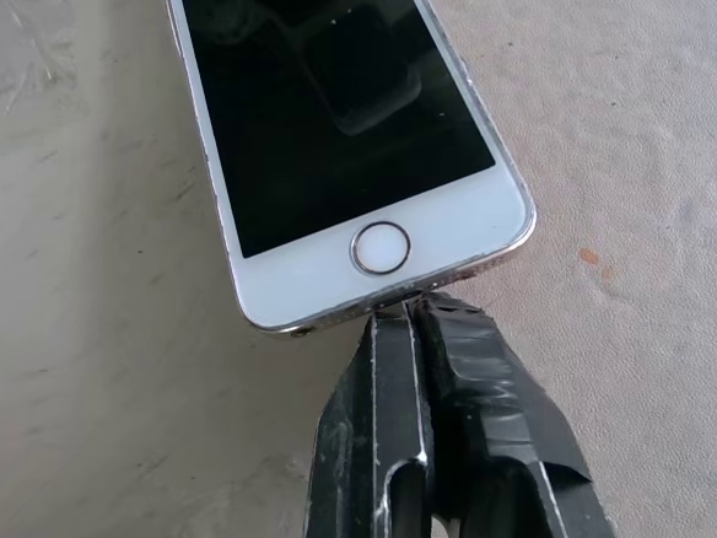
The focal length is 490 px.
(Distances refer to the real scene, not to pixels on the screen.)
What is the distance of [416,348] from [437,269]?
0.018m

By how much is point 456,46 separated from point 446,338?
81 millimetres

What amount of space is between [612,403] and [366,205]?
0.063 metres

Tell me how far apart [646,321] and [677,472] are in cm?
2.9

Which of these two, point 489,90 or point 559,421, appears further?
point 489,90

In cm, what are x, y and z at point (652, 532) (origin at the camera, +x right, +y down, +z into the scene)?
(5.5, 4.9, 8.8)

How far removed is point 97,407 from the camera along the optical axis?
0.360 feet

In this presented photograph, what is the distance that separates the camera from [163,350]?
0.362 feet

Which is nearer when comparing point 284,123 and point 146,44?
point 284,123

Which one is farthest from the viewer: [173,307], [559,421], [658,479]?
[173,307]

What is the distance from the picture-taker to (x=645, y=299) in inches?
3.92

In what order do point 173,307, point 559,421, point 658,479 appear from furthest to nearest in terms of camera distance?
point 173,307 > point 658,479 > point 559,421

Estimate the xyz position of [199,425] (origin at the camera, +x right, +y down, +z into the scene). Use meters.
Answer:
(-0.034, 0.034, 0.105)

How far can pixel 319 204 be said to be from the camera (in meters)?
0.096

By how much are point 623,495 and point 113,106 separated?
149 millimetres

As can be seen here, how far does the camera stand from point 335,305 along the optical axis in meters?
0.091

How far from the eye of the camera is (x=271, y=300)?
0.092 metres

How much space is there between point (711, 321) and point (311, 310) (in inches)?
3.20

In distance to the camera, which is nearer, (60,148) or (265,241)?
(265,241)

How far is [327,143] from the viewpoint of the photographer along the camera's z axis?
10.0 cm

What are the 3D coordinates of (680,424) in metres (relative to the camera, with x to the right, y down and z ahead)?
(0.063, 0.030, 0.093)

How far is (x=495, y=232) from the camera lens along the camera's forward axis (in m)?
0.089

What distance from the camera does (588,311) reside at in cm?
10.0
